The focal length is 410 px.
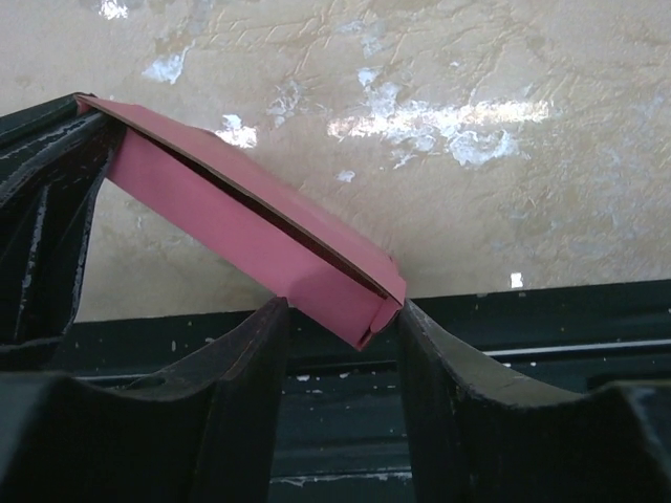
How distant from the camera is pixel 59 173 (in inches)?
4.91

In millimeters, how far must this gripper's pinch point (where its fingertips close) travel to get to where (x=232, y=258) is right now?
45

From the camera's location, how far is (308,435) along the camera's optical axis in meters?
0.24

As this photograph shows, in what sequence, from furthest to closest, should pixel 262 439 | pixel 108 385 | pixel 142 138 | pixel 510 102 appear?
pixel 108 385
pixel 510 102
pixel 142 138
pixel 262 439

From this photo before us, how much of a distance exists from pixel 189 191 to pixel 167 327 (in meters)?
0.14

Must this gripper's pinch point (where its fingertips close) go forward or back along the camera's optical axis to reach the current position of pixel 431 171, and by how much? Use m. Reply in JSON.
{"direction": "forward", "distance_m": 0.075}

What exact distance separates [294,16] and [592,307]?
0.23m

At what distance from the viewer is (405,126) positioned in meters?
0.22

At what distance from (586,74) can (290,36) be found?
0.16 meters

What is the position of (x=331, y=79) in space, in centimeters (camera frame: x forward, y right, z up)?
(22.2, -0.7, 9.7)

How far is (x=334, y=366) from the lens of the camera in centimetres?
24.1

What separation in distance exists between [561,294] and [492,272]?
40 millimetres

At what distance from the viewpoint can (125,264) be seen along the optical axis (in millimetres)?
244

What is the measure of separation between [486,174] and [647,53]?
99 mm

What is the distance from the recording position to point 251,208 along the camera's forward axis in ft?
0.49

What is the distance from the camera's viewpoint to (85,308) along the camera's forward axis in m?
0.25

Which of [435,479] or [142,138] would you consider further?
[142,138]

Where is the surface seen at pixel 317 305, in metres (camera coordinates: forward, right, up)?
(0.155, -0.010, -0.018)

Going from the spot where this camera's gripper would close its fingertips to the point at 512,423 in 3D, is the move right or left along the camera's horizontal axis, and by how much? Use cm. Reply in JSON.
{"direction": "right", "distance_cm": 2.1}

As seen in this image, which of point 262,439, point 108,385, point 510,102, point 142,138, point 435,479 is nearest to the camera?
point 435,479

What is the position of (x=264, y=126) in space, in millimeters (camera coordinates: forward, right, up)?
(228, -44, 73)

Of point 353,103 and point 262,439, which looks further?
point 353,103

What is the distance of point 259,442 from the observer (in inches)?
4.05

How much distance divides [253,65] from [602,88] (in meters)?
0.19

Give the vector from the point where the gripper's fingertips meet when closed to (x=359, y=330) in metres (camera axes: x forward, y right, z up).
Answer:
(0.006, 0.007, -0.009)

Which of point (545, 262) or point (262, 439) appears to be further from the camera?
point (545, 262)

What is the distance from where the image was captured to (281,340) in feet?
0.44
